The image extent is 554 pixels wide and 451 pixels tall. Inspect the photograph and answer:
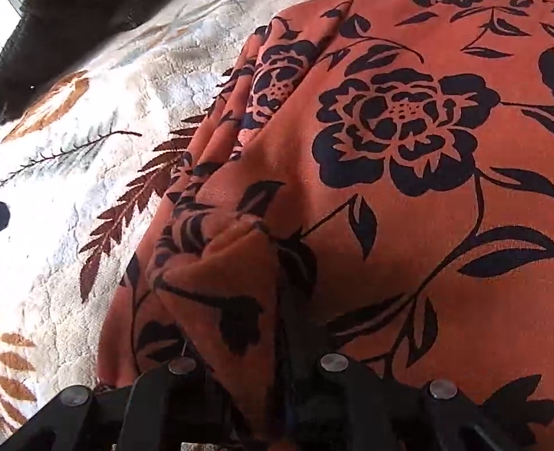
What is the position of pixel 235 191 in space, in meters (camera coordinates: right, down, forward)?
(-0.013, -0.010, 0.110)

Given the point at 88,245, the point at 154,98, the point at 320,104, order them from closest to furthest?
the point at 320,104 → the point at 88,245 → the point at 154,98

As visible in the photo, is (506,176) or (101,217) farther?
(101,217)

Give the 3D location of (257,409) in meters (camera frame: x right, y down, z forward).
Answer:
(-0.004, 0.044, 0.077)

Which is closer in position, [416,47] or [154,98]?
[416,47]

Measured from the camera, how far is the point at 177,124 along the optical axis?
187 mm

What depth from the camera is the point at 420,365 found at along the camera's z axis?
0.083 m

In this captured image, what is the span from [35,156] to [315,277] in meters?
0.247

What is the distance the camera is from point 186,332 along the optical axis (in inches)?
3.21

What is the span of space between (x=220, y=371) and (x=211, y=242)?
1.32 inches

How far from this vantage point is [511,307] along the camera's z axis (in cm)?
8.1

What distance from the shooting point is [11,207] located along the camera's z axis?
0.202 m

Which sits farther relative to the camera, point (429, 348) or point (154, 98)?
point (154, 98)

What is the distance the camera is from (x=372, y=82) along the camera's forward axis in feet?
0.406

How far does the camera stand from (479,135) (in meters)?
0.102

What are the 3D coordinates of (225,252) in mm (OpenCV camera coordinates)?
(-13, 7, 89)

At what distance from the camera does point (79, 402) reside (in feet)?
0.203

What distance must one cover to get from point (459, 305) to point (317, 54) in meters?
0.118

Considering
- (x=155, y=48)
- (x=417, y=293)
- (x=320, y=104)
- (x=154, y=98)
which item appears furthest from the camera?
(x=155, y=48)

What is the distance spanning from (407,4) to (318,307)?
0.150 m

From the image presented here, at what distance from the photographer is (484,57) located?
0.113 m

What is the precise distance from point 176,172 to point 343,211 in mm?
89

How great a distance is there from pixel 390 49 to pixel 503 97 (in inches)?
2.03
